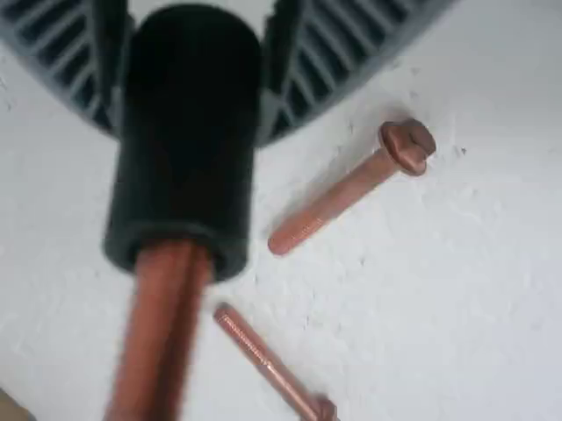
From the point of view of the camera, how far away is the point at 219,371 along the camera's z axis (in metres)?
0.228

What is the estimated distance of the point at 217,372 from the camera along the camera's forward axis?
0.228 metres

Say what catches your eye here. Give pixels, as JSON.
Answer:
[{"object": "black sleeve", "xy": [185, 174]}]
